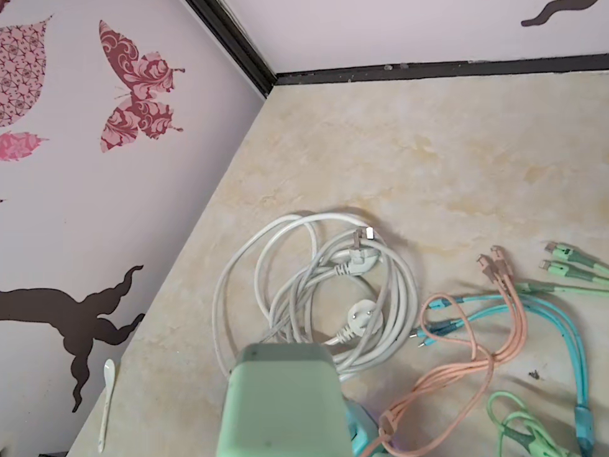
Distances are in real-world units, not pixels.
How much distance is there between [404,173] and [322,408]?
0.451 metres

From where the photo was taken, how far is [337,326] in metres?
0.460

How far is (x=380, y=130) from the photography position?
0.567 metres

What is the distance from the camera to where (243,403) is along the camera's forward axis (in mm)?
83

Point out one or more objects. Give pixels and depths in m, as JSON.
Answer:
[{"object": "pale green plug", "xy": [283, 443], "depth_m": 0.073}]

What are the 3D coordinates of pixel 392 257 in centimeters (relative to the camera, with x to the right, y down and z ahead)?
(8.8, 2.8, 43.3)

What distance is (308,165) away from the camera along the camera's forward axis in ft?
2.014

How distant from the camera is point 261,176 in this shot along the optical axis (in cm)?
66.7

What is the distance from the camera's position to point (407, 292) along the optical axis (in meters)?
0.431

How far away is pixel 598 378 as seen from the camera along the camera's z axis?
31.7 cm

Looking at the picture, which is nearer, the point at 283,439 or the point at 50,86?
the point at 283,439

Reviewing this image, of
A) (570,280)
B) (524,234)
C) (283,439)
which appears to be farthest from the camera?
(524,234)

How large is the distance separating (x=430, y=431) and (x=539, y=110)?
12.64 inches

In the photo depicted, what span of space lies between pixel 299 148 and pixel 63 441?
0.611 m

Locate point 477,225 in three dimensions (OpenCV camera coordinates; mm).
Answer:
(171, -2, 427)

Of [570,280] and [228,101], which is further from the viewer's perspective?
[228,101]

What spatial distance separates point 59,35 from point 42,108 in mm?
98

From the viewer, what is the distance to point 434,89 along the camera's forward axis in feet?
1.792
